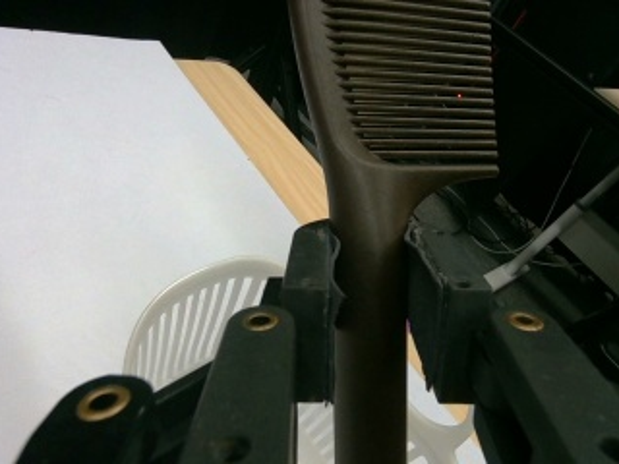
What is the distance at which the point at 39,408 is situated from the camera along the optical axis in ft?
0.673

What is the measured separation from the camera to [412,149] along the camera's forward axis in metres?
0.086

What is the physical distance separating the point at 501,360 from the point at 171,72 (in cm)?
46.0

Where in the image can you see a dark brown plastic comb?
[389,116]

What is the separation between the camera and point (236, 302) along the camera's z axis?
0.200 meters

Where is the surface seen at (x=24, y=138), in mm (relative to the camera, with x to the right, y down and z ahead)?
(-205, -68, 313)

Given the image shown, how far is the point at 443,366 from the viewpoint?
0.072 meters

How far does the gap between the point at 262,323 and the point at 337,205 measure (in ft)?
0.103

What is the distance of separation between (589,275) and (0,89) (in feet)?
6.036

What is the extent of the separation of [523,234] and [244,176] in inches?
64.48

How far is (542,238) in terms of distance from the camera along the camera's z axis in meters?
1.383

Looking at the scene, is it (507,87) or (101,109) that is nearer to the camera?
(101,109)

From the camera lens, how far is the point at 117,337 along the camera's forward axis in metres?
0.240

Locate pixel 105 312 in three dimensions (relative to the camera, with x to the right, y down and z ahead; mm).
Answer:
(-117, 46, 248)

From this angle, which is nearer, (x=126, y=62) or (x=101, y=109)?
(x=101, y=109)

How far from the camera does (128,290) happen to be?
262mm

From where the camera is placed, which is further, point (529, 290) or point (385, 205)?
point (529, 290)

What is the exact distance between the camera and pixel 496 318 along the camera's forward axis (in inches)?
2.57
